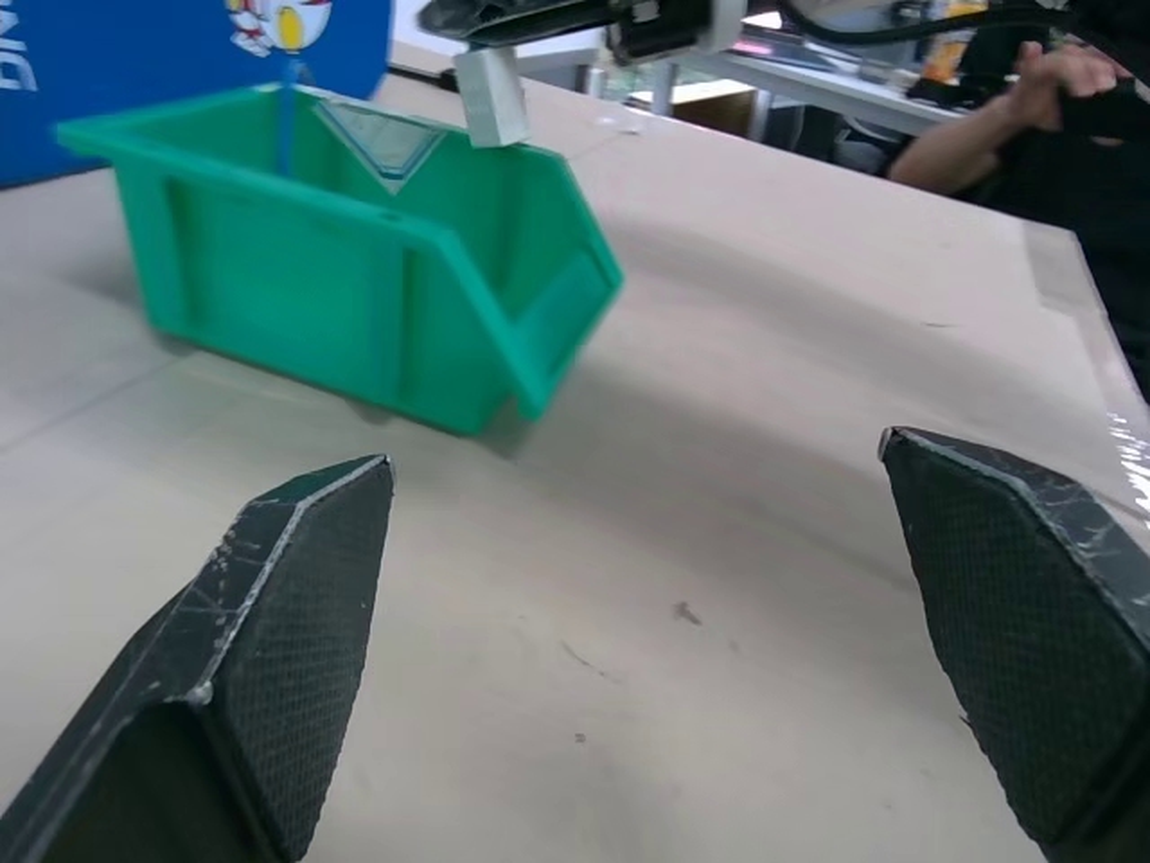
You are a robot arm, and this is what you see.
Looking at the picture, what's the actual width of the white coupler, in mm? 24 millimeters.
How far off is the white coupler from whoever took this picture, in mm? 264 millimeters.
